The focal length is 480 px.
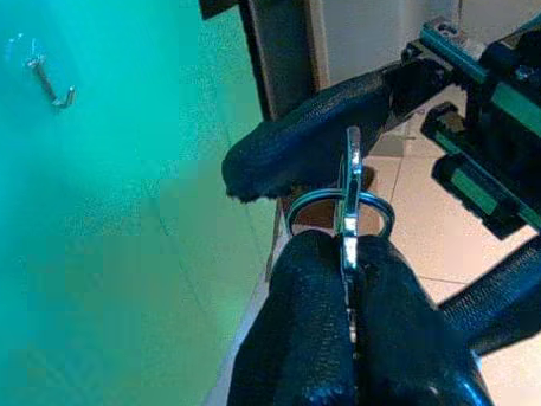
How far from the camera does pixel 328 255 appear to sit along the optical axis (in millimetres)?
80

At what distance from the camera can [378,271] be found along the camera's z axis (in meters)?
0.075

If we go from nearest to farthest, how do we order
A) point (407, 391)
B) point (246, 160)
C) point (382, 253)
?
point (407, 391)
point (382, 253)
point (246, 160)

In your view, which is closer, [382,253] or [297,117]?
[382,253]

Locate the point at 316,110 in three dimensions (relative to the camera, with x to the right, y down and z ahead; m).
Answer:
(0.012, -0.024, 0.126)

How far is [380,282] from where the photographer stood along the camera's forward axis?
7.2cm

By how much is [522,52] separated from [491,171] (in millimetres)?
35

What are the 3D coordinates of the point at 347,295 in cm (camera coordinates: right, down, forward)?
(1.2, 1.4, 7.3)

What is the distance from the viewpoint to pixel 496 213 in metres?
0.139

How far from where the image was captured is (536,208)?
0.417 ft

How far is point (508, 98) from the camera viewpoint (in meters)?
0.121

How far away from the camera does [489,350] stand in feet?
0.351

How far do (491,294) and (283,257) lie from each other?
0.181 feet

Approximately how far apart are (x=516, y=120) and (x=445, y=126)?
0.105 ft

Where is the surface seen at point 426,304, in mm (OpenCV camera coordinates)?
(23, 15, 70)

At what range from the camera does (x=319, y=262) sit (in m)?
0.078

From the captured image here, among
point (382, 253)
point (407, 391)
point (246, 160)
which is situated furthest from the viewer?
point (246, 160)

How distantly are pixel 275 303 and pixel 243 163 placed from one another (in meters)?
0.052

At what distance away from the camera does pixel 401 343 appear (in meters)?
0.062

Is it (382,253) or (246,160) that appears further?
(246,160)

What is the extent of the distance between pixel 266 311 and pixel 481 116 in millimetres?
97

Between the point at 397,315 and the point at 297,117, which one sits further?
the point at 297,117

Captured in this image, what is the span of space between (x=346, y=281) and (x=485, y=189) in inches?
3.35
